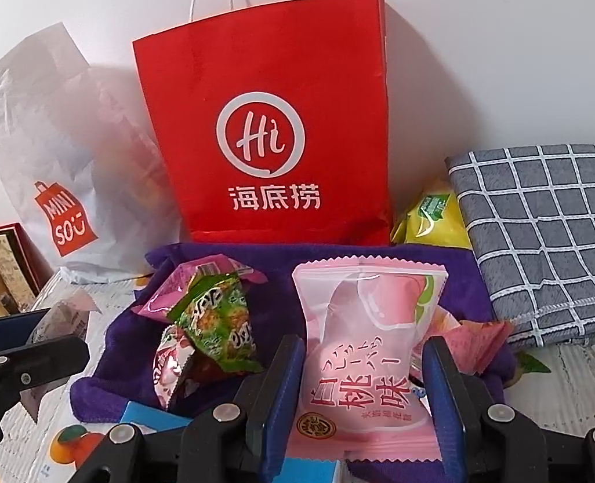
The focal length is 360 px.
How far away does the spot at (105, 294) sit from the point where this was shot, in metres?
0.414
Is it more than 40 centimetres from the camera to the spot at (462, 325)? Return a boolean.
false
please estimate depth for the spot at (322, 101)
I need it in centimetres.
28.2
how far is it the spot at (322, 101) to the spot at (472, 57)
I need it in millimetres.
192
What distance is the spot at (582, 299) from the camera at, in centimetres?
24.0
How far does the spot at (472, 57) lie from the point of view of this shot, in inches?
12.6
